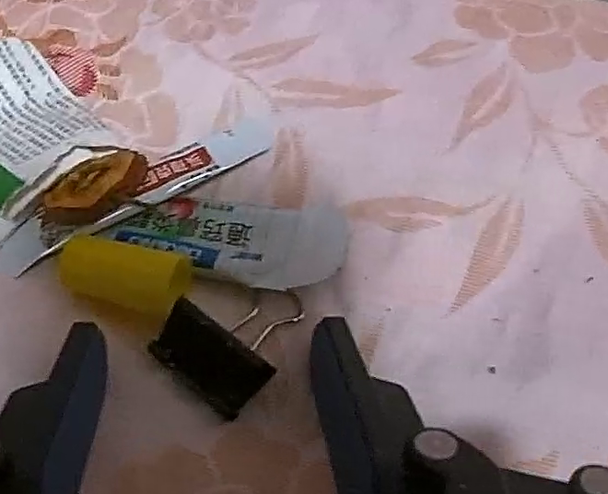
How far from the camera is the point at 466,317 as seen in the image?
0.12 m

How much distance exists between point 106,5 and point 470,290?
145mm

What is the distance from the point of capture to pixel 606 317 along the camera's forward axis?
0.11 m

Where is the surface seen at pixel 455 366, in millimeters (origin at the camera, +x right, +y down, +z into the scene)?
(32, 24, 112)

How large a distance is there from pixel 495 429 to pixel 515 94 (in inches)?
3.35

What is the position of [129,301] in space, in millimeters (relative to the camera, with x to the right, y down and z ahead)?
(-37, 12, 116)

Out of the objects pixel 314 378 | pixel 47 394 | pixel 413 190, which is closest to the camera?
pixel 47 394

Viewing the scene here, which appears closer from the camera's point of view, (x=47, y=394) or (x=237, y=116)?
(x=47, y=394)

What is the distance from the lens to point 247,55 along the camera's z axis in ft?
0.51

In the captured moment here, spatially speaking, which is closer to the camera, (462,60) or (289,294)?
(289,294)

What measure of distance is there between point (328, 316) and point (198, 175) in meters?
0.05

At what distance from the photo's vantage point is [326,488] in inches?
3.90

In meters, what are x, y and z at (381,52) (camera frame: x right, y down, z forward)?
(0.023, -0.053, 0.150)

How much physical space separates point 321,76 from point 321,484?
103 millimetres

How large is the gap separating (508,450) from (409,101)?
0.290 feet

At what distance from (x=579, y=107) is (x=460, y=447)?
0.10 meters

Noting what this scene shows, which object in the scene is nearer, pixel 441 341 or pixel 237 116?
pixel 441 341

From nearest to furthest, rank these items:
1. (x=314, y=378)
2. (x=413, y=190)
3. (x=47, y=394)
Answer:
1. (x=47, y=394)
2. (x=314, y=378)
3. (x=413, y=190)

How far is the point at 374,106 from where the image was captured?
14.4 centimetres

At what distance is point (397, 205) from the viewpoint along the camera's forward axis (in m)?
0.13

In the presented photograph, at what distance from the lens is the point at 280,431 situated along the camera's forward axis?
0.11 meters

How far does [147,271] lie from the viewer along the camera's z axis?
11.4cm

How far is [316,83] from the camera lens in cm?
14.9
